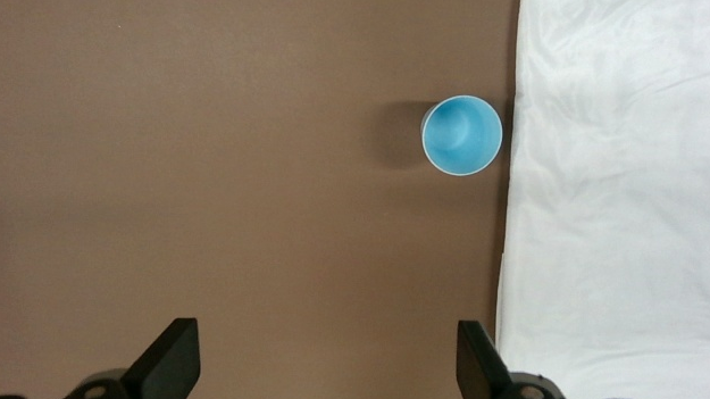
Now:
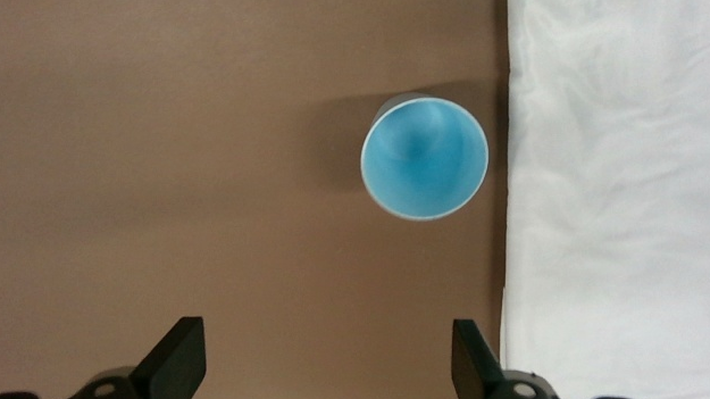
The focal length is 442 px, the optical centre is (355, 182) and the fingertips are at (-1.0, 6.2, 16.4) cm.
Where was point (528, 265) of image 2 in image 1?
[521, 232]
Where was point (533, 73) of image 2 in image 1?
[530, 95]
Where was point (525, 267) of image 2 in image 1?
[519, 234]
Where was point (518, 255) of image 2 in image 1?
[514, 224]
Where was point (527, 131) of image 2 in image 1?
[525, 134]
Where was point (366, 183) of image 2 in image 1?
[425, 151]
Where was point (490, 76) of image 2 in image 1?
[502, 97]
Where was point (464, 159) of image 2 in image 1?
[485, 139]
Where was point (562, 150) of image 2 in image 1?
[548, 150]
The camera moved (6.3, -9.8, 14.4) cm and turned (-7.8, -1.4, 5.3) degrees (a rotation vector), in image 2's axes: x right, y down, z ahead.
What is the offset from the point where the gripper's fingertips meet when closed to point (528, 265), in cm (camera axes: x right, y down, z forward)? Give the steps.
Same point in image 1: (521, 232)
Lens distortion: small
Without the rotation = (521, 232) rotated by (7.8, 1.4, -5.3) degrees = (534, 156)
Disparity in y = 156 − 265 = -109 px
Pixels from centre = 156 − 182 = -26 px
Depth = (focal length × move down − pixels from centre × move ahead) ÷ disparity = (442 × (-9.8) − (-26) × 14.4) ÷ (-109) = (-4331.6 − (-374.4)) ÷ (-109) = -3957.2 ÷ (-109) = 36.3 cm
Right of the camera = (x − centre x) × depth ÷ focal length = (528 − 355) × 36.3 ÷ 442 = 14.2 cm
Down from the camera = (y − centre y) × depth ÷ focal length = (265 − 182) × 36.3 ÷ 442 = 6.8 cm
Offset = (right, down, depth) − fingertips = (14.2, 6.8, 36.3) − (-1.0, 6.2, 16.4) = (15.2, 0.6, 19.9) cm
Between the fingers? no
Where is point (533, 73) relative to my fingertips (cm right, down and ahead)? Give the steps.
Same point in image 1: (530, 95)
Lens distortion: small
Without the rotation = (530, 95) rotated by (7.8, 1.4, -5.3) degrees = (538, 12)
Disparity in y = 12 − 73 = -61 px
Pixels from centre = 12 − 182 = -170 px
Depth = (focal length × move down − pixels from centre × move ahead) ÷ disparity = (442 × (-9.8) − (-170) × 14.4) ÷ (-61) = (-4331.6 − (-2448)) ÷ (-61) = -1883.6 ÷ (-61) = 30.9 cm
Right of the camera = (x − centre x) × depth ÷ focal length = (533 − 355) × 30.9 ÷ 442 = 12.4 cm
Down from the camera = (y − centre y) × depth ÷ focal length = (73 − 182) × 30.9 ÷ 442 = -7.6 cm
Offset = (right, down, depth) − fingertips = (12.4, -7.6, 30.9) − (-1.0, 6.2, 16.4) = (13.4, -13.8, 14.5) cm
Between the fingers? no
